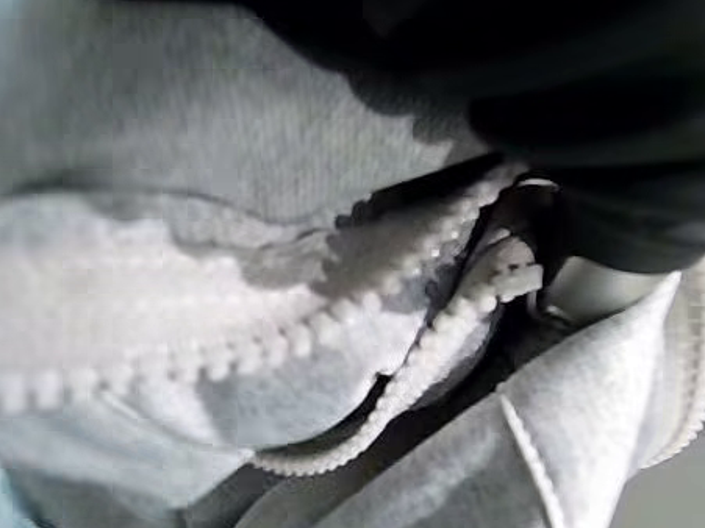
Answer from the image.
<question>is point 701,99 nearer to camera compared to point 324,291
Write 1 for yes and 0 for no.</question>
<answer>1</answer>
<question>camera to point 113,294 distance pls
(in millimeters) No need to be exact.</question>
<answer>About 76 millimeters from the camera.</answer>
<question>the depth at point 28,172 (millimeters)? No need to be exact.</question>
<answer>70 millimeters.</answer>
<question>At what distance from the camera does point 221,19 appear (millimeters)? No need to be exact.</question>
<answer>Approximately 66 millimeters.</answer>
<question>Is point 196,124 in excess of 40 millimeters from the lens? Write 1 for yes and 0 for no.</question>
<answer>1</answer>
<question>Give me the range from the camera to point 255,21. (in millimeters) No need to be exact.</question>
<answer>It's about 66 millimeters away.</answer>
